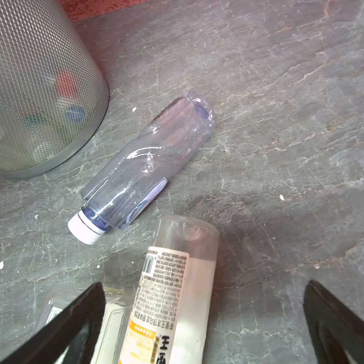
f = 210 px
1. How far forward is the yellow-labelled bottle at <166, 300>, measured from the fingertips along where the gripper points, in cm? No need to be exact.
Looks like 3 cm.
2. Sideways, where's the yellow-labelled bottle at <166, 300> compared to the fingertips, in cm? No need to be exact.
Maybe 2 cm left.
